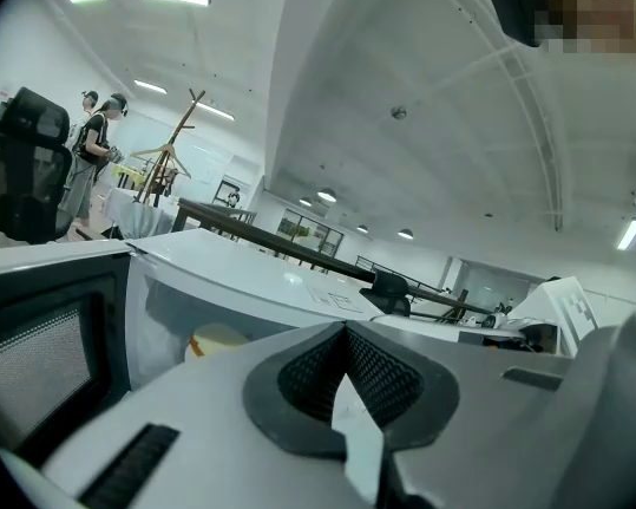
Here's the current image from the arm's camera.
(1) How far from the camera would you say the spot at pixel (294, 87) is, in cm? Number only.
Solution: 117.6
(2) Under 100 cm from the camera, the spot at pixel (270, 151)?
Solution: no
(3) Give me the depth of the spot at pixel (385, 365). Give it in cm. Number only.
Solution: 7.3
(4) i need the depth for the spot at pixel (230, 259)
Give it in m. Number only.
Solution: 0.314
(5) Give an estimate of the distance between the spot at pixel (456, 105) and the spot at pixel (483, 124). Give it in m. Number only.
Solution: 0.554
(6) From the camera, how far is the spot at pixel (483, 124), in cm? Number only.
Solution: 155.0
